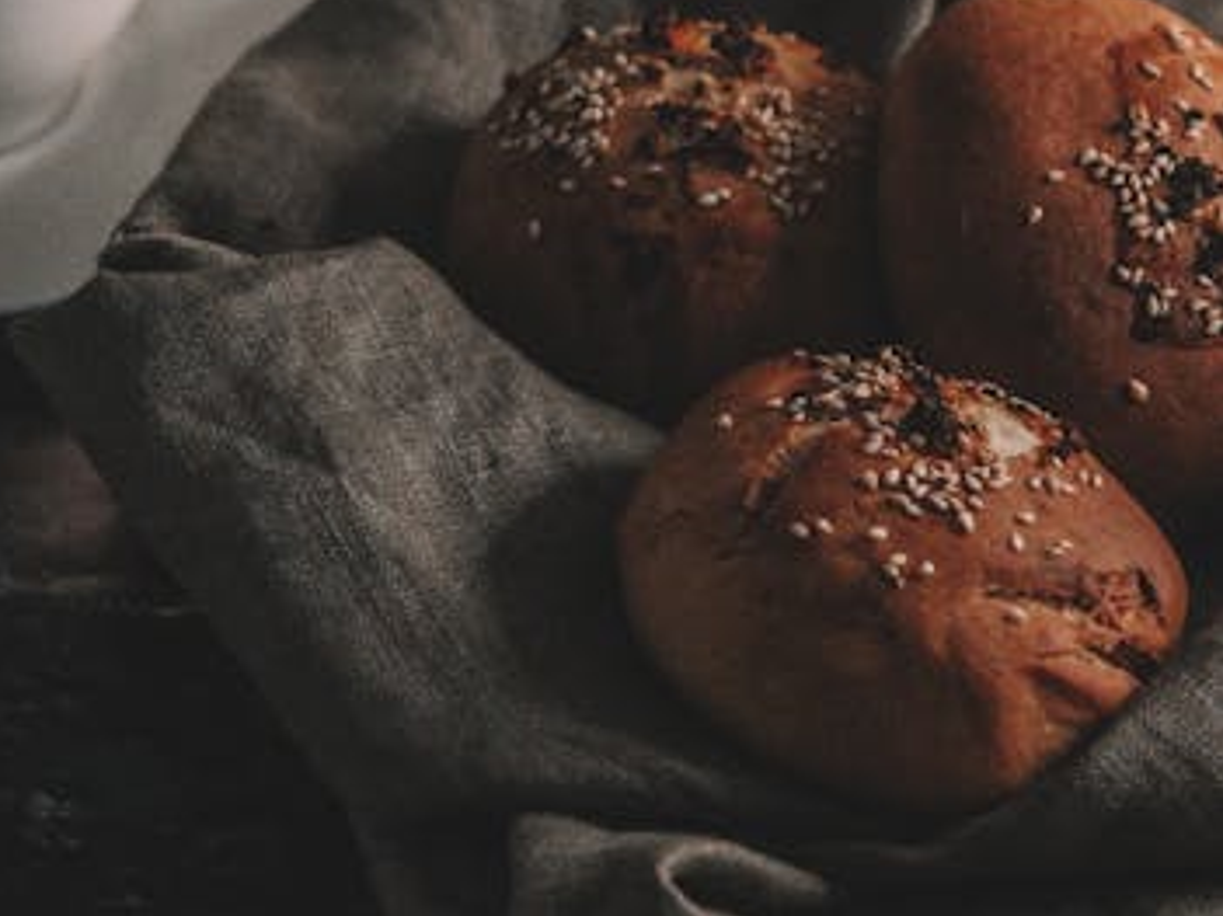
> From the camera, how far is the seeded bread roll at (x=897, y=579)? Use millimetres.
601 mm
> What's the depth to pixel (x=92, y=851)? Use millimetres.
626 mm
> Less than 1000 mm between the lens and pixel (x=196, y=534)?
Yes
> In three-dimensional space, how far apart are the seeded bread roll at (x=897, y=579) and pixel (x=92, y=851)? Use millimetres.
117 mm
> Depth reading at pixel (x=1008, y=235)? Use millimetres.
642 mm
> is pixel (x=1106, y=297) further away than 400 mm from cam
Yes
